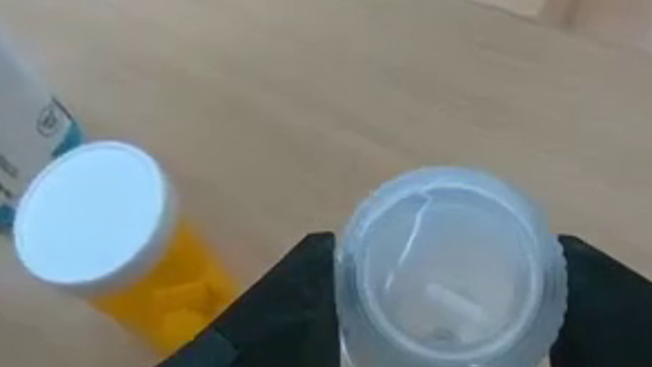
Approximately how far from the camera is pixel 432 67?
0.641 ft

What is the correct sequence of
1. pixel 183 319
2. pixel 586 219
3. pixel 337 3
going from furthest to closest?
pixel 337 3 > pixel 586 219 > pixel 183 319

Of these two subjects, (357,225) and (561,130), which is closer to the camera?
(357,225)

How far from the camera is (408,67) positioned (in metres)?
0.197

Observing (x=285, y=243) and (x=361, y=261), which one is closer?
(x=361, y=261)

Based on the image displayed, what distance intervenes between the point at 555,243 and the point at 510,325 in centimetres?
1.5

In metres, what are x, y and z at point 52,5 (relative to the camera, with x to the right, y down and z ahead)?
(-0.087, -0.057, 0.234)

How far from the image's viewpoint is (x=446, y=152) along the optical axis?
0.598 ft

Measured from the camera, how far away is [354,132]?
19.0 cm

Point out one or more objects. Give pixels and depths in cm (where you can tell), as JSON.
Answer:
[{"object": "shelf", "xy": [595, 114], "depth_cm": 17.9}, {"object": "orange bottle", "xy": [116, 245], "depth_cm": 11.6}, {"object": "clear bottle", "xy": [443, 301]}]

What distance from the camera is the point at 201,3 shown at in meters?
0.222

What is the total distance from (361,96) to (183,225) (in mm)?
79

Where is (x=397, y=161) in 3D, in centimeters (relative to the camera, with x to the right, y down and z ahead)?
(1.8, -0.6, 18.3)

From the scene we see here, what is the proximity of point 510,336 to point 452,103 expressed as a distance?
0.357 feet

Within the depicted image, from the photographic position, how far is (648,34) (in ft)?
1.174

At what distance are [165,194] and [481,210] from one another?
5.3cm

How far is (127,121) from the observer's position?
8.08 inches

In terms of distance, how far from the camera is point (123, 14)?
226 millimetres
